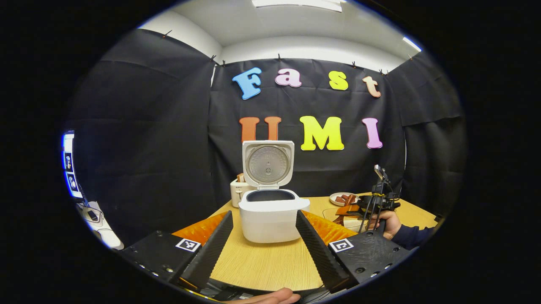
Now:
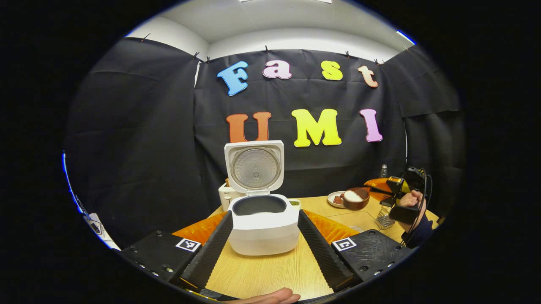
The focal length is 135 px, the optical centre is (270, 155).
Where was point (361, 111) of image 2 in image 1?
[363, 120]
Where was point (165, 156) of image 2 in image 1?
[179, 150]
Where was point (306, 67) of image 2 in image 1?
[315, 76]
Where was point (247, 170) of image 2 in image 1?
[260, 166]
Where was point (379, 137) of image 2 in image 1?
[379, 144]
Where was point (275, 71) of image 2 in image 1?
[287, 79]
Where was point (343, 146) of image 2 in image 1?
[346, 151]
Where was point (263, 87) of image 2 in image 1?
[274, 93]
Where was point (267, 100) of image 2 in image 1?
[278, 106]
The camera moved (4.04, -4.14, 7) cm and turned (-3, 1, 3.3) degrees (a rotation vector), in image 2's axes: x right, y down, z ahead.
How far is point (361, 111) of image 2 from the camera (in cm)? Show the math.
In image 1: (363, 120)
Lens distortion: too large to triangulate
Depth by eye: about 77.0 cm
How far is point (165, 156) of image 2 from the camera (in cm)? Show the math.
In image 1: (179, 150)
Lens distortion: too large to triangulate
Depth by eye: about 62.4 cm
